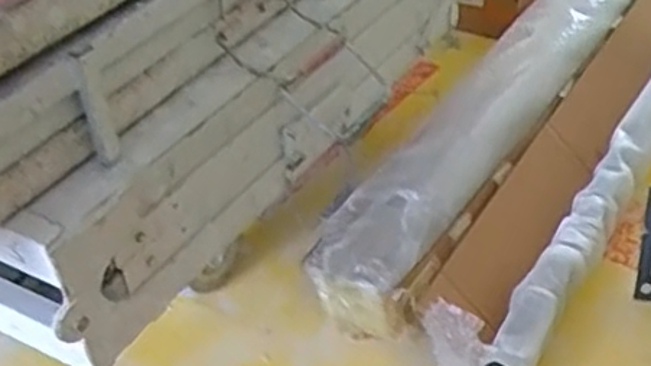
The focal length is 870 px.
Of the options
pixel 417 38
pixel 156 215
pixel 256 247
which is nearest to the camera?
pixel 156 215

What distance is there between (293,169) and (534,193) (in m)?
0.379

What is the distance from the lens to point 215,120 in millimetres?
829

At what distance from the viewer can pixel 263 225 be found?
4.118 ft

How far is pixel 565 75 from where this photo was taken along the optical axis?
4.321 ft

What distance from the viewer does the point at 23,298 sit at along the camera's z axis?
893 mm

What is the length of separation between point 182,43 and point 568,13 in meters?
0.785

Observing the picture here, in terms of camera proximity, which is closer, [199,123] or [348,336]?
[199,123]

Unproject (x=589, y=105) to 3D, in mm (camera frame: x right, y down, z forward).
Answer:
(414, -121, 1349)

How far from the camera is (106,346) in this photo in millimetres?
798

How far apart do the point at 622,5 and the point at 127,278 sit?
1.032 m

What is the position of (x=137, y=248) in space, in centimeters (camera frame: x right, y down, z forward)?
(-16.6, 5.9, 78.9)

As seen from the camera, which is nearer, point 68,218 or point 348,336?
point 68,218

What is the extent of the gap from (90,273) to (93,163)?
3.82 inches

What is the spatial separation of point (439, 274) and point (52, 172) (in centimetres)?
48.4

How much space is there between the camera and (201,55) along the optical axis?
858mm

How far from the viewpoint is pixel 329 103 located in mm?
985

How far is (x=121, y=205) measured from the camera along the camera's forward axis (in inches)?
29.59

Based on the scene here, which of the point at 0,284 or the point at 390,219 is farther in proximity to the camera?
the point at 390,219

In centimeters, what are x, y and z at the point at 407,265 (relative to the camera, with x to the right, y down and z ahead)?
(9.7, 9.8, 101.9)

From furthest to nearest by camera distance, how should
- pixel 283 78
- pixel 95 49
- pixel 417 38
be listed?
1. pixel 417 38
2. pixel 283 78
3. pixel 95 49

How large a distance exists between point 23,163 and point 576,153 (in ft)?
2.706

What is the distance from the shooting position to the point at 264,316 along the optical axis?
1.124 m
